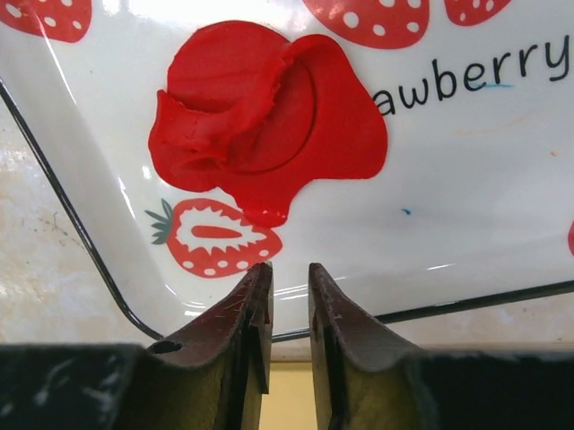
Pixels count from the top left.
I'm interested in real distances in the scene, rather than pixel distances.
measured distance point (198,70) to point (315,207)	8.1cm.
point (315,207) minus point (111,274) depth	-3.7cm.
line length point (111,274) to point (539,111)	23.0cm.
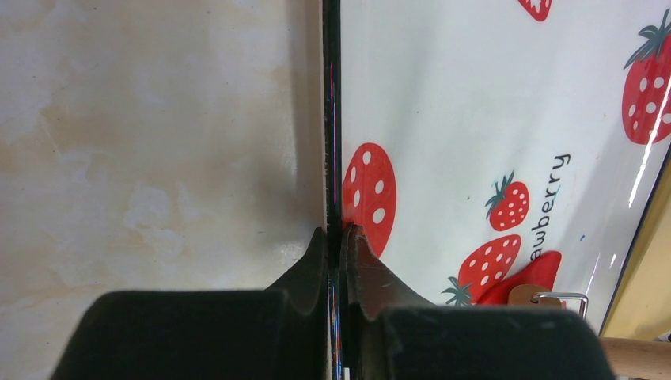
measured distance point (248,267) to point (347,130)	7.1cm.
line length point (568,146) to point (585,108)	2.3cm.
